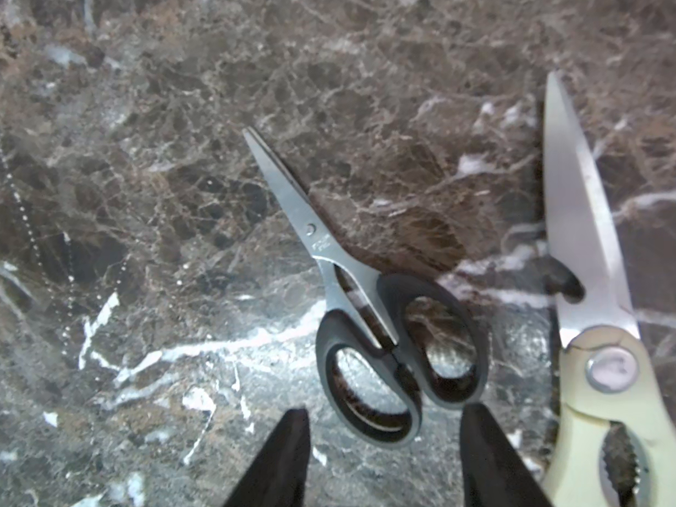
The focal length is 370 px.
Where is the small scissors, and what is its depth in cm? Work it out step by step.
Location: (398, 359)
Edge pixels: (269, 148), (420, 390)
Size in the image = sqrt((420 - 269)**2 + (390 - 148)**2) = 285 px
True size ~ 9.8 cm
Depth = focal length * true size / size in the image = 370 * 9.8 / 285 = 12.7 cm
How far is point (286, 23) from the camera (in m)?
0.123
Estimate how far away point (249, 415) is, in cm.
14.8
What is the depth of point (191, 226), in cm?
13.8
